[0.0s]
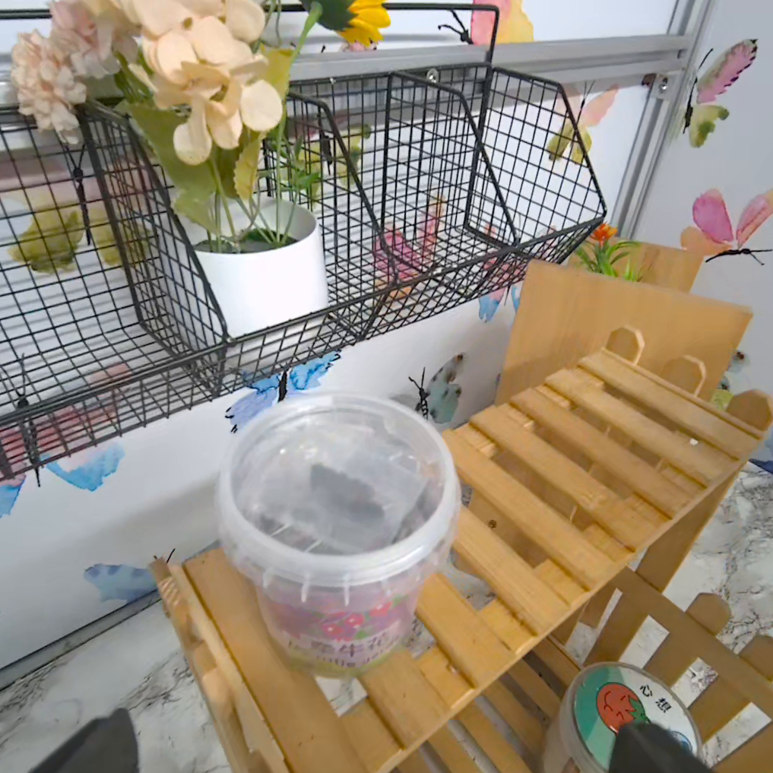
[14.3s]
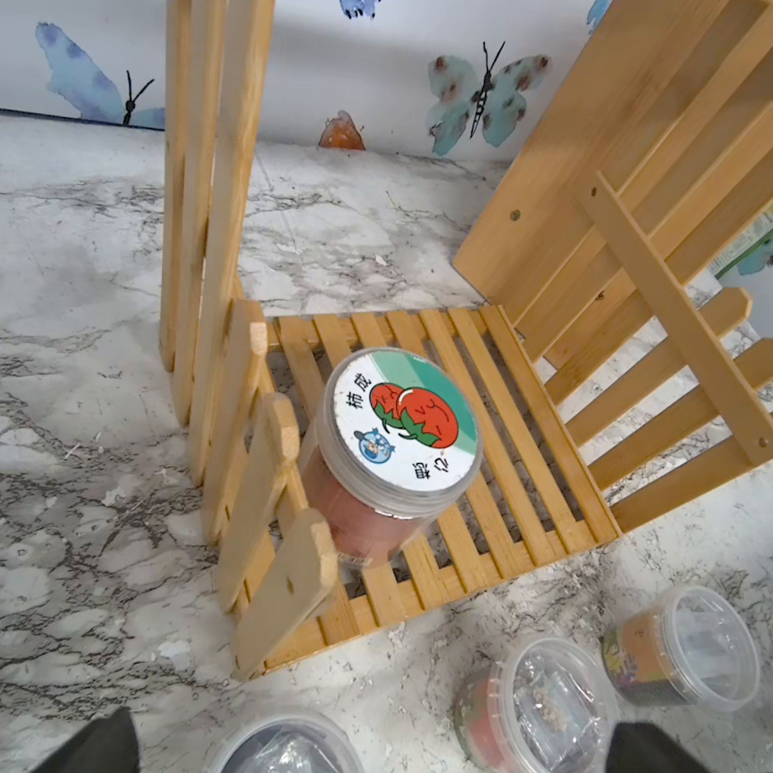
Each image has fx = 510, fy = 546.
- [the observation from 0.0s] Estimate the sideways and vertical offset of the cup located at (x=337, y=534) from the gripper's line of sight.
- left by 8 millimeters / up by 13 millimeters
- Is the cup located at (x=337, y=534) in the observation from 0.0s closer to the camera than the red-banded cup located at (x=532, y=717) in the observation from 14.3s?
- yep
